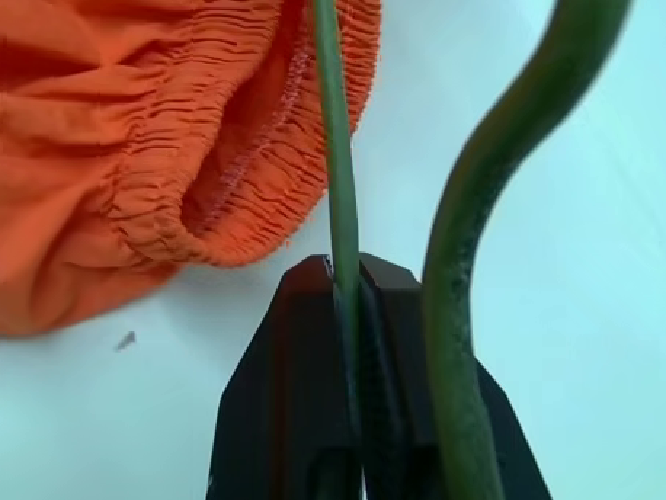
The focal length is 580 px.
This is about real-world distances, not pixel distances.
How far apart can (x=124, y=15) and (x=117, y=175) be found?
0.039m

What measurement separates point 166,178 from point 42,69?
0.123ft

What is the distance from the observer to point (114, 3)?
0.121m

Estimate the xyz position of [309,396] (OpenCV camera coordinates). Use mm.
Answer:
(-3, 16, 64)

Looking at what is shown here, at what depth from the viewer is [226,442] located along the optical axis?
0.205ft

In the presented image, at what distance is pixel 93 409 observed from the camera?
0.128m

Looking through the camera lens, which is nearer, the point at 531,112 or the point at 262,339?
the point at 531,112

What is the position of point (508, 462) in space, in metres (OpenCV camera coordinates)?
(0.018, 0.022, 0.063)

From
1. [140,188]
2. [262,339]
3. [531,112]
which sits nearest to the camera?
[531,112]

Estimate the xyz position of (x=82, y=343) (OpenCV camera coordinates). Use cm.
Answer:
(-5.8, 2.2, 12.9)

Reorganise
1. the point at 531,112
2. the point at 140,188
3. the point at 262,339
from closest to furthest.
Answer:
the point at 531,112
the point at 262,339
the point at 140,188

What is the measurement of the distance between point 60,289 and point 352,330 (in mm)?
78

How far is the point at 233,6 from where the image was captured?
123 mm

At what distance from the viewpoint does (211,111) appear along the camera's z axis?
11.7cm

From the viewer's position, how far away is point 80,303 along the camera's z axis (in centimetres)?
12.8

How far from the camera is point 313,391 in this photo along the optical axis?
0.065 m

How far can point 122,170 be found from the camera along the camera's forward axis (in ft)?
0.367

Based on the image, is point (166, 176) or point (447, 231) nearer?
point (447, 231)

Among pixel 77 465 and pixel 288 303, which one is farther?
pixel 77 465

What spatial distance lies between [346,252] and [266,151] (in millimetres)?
47

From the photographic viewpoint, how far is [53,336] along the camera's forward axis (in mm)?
126

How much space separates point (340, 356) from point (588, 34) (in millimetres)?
43

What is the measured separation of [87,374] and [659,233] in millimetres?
255
